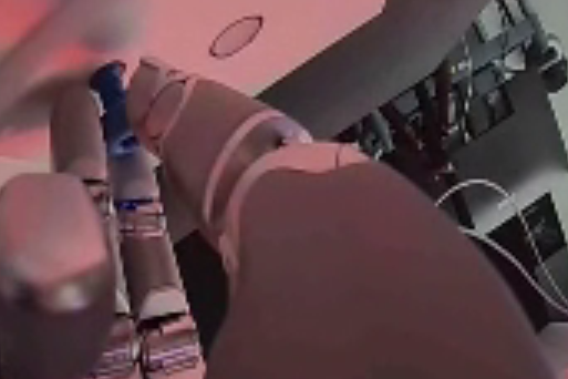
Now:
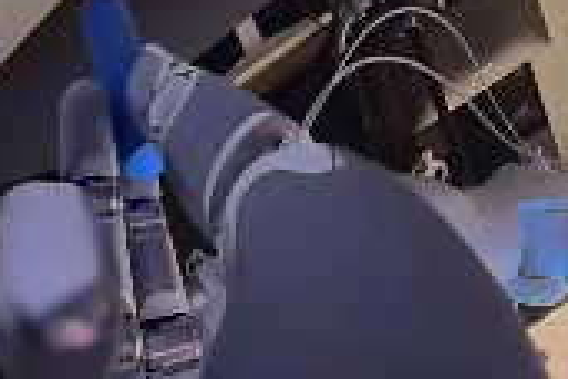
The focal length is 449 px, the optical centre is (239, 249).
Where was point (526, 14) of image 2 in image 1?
[547, 144]
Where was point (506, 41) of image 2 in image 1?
[529, 171]
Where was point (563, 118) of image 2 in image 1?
out of view
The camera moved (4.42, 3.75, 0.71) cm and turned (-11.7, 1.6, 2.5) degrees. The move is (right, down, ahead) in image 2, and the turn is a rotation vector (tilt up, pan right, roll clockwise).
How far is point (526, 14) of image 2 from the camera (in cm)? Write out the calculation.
Match in image 1: (547, 144)
Lens distortion: too large to triangulate
Depth by eye ≈ 122.8 cm
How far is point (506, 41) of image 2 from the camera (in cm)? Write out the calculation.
Match in image 1: (529, 171)
Lens distortion: too large to triangulate
Depth by eye ≈ 128.1 cm
